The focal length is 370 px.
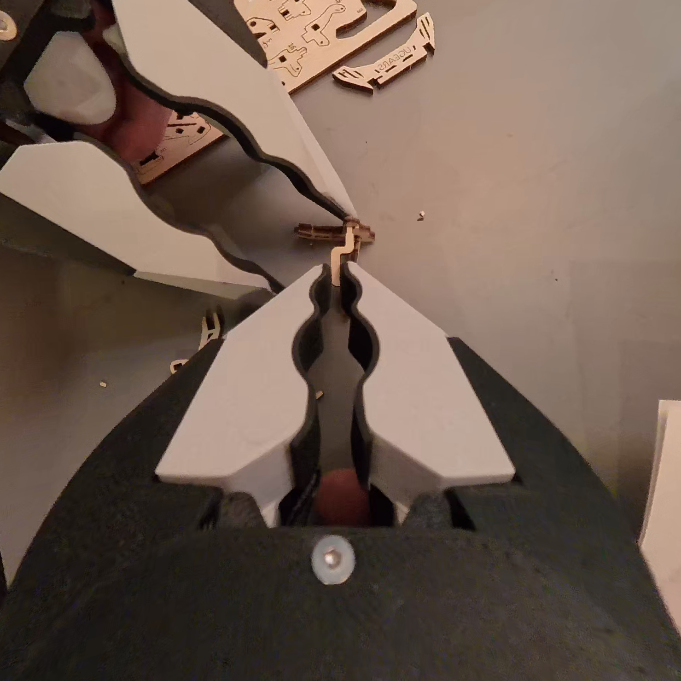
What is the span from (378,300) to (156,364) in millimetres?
110

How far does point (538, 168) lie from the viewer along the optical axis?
0.160 meters

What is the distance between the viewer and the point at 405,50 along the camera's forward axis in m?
0.168

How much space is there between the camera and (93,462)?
0.067m

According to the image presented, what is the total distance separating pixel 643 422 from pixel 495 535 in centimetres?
12.5

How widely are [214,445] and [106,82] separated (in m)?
0.124

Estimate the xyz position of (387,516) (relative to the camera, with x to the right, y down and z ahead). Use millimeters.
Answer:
(17, 64, 148)

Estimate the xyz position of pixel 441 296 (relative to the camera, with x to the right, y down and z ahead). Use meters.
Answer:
(0.043, -0.020, 0.158)

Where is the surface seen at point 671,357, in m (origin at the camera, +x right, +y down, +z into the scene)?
(0.128, 0.005, 0.147)

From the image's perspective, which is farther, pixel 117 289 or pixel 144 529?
pixel 117 289

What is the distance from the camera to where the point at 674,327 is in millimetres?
148

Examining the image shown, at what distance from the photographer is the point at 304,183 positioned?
13.2cm

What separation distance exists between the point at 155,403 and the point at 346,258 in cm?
10.1

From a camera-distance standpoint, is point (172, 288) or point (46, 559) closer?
point (46, 559)

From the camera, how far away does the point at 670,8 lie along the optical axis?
16.3 cm

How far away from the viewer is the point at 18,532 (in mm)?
160

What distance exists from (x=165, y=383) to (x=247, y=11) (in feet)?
0.690

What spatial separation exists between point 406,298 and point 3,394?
185 millimetres

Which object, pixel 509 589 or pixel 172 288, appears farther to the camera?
pixel 172 288

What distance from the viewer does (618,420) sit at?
5.75 inches

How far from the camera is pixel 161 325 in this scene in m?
0.166
